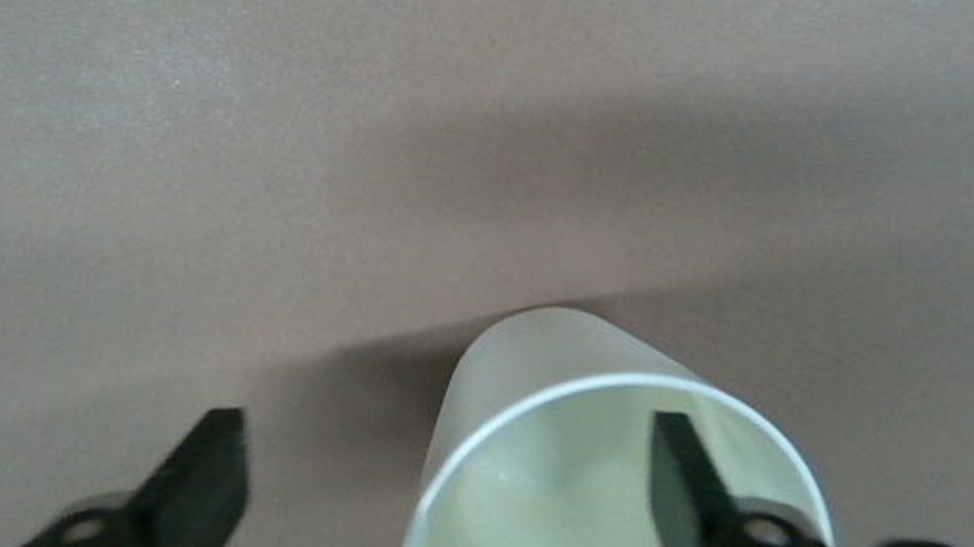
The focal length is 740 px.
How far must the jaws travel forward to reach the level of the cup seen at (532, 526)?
around 3.0 cm
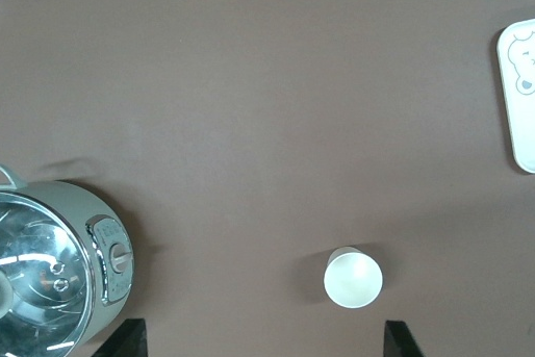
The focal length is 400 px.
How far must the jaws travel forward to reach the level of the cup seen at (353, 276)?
around 36.8 cm
